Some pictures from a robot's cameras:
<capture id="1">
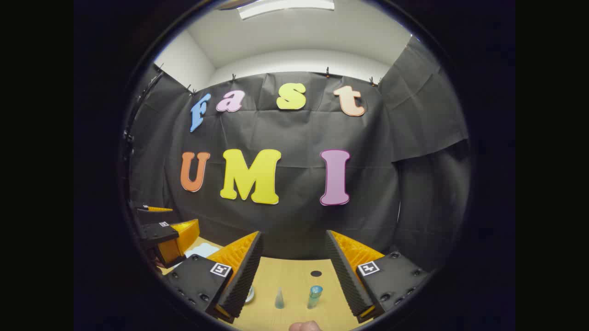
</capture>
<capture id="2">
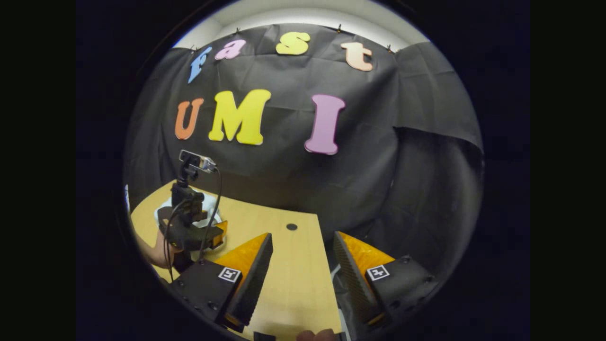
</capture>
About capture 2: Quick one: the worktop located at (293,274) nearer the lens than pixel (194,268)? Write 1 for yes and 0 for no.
0

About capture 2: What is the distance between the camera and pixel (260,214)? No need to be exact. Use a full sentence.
The z-distance from the camera to pixel (260,214) is 784 millimetres.

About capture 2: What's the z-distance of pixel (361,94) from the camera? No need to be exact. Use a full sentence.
The range from the camera to pixel (361,94) is 612 millimetres.

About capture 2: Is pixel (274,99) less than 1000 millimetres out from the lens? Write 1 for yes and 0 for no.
1

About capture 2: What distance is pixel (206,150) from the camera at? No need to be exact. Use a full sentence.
From where the picture was taken, pixel (206,150) is about 777 millimetres away.

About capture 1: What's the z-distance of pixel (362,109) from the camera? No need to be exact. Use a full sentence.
Pixel (362,109) has a depth from the camera of 778 millimetres.

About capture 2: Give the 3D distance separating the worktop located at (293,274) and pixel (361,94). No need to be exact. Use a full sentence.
The worktop located at (293,274) and pixel (361,94) are 932 millimetres apart.

